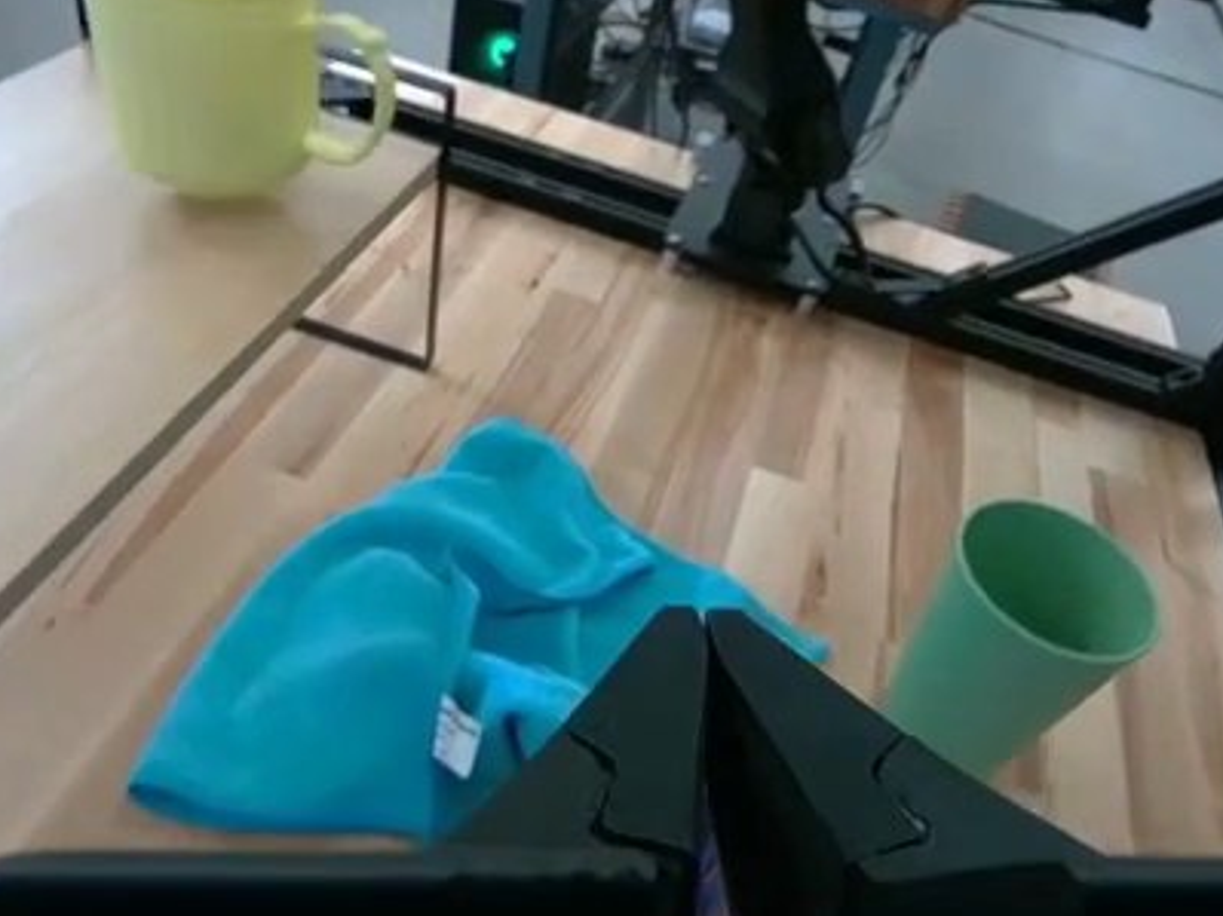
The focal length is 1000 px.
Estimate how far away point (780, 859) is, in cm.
7.3
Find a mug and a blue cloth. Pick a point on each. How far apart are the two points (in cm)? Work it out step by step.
Mug: at (206, 19), depth ≈ 36.4 cm
Blue cloth: at (473, 595), depth ≈ 41.5 cm
Gap in the image plane ≈ 23.7 cm
Depth gap = 41.5 - 36.4 = 5.1 cm
Total distance = √(gap in the image plane² + depth gap²) = √(23.7² + 5.1²) = 24.2 cm
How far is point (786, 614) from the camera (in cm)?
52.7
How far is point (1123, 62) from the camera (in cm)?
390.7
